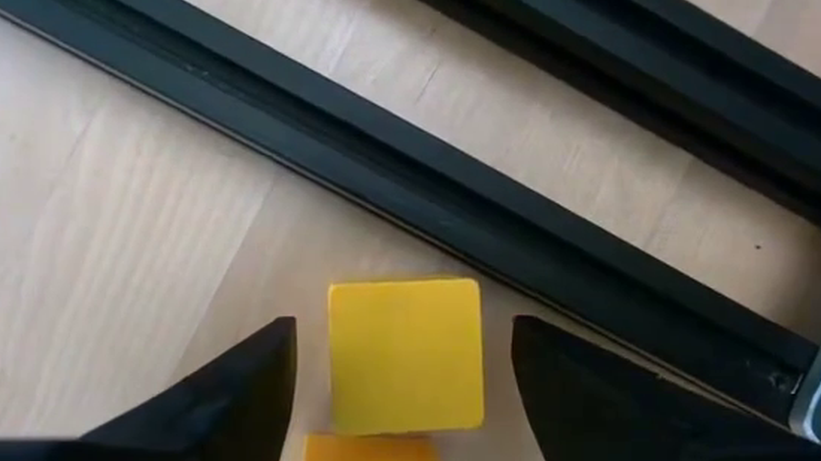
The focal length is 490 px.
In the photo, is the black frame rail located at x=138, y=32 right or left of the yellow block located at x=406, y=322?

left

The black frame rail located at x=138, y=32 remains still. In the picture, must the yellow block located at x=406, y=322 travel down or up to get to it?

up

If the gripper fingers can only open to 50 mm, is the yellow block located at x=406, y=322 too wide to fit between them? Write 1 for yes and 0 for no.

0

